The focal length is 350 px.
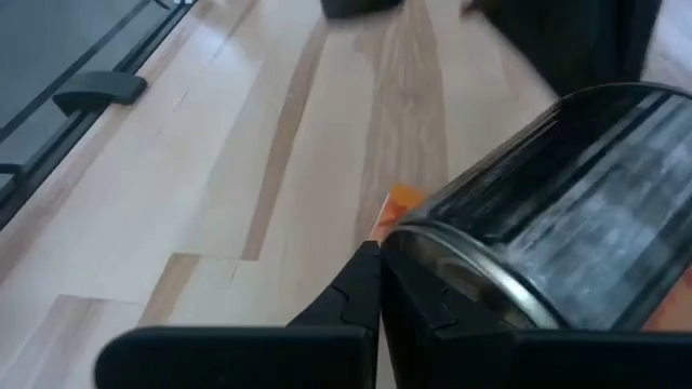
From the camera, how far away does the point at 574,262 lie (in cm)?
7.8

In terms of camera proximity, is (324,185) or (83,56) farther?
(83,56)

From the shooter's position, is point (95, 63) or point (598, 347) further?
point (95, 63)

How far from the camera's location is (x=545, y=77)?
0.12 metres

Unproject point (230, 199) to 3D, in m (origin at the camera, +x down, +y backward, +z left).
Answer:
(0.001, -0.187, 0.061)

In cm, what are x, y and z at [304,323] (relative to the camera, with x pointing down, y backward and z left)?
(2.2, -6.1, 0.7)

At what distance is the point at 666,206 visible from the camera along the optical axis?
84 millimetres

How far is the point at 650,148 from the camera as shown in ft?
0.30

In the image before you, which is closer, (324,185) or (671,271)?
(671,271)

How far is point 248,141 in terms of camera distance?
0.21 metres

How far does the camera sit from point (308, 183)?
191mm

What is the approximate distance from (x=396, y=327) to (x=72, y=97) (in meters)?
0.28

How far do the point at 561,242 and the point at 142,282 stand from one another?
0.17 meters

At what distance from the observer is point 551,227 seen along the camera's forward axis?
8.3 cm

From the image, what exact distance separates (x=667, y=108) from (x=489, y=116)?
0.12 metres

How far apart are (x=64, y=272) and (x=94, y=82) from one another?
15.1 cm

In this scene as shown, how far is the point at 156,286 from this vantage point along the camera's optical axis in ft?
0.52

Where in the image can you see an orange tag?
(402, 202)
